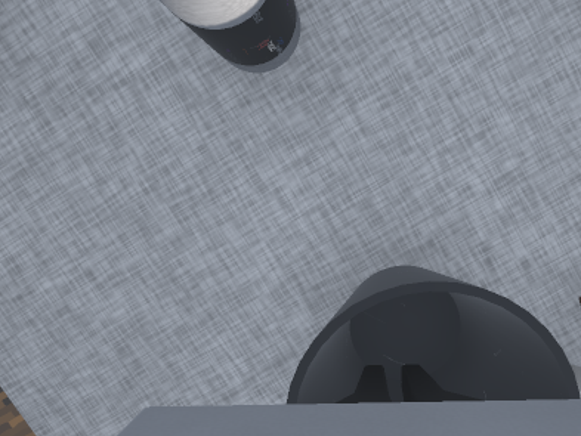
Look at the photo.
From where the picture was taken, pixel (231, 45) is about 19.7 centimetres away.
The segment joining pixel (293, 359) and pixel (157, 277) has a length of 8.1 centimetres.
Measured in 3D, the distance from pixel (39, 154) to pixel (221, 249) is 9.9 centimetres.
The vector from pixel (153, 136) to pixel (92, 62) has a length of 4.4 centimetres.
